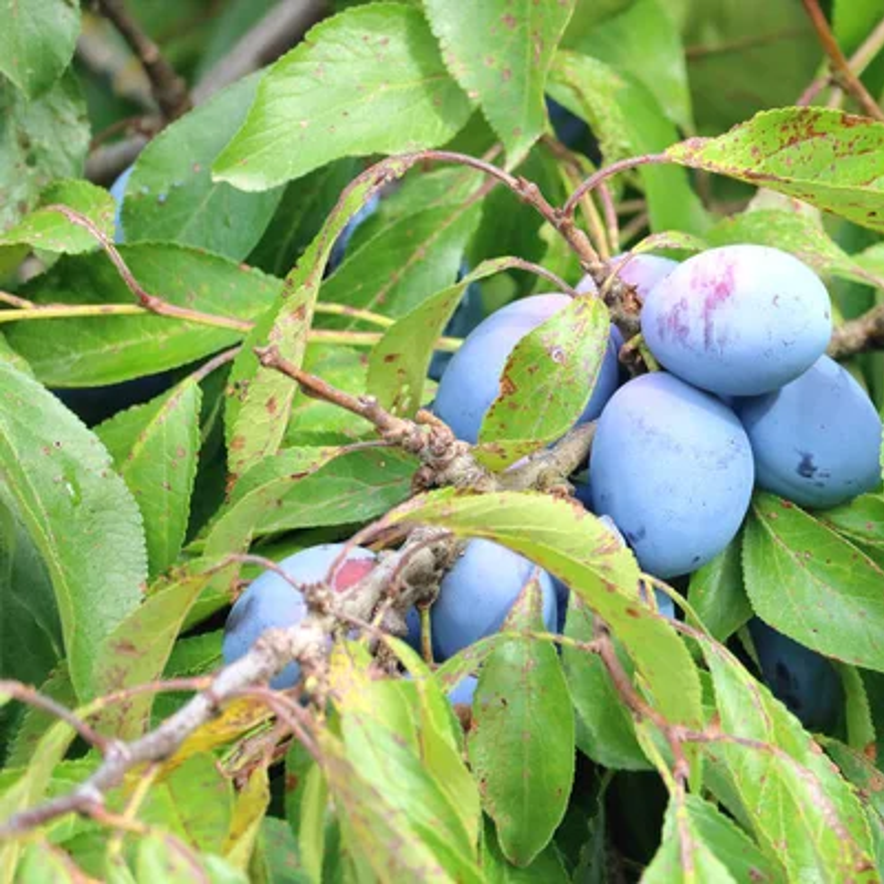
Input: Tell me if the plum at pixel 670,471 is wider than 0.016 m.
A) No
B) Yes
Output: B)
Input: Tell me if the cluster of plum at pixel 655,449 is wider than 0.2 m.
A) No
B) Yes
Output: A)
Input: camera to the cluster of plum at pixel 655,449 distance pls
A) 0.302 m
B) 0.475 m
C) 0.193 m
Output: B)
